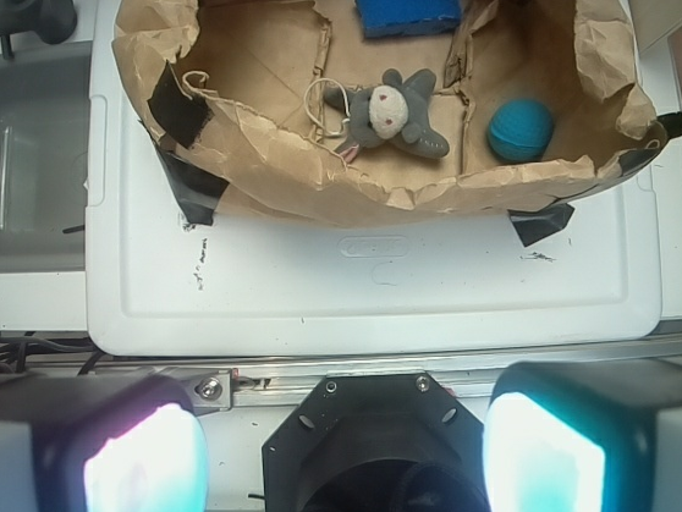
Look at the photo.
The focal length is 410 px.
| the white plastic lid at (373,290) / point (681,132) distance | 186 millimeters. |
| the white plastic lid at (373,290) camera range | 280 millimeters. |
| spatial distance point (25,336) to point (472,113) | 368 millimeters. |
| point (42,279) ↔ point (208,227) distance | 138 millimeters. |
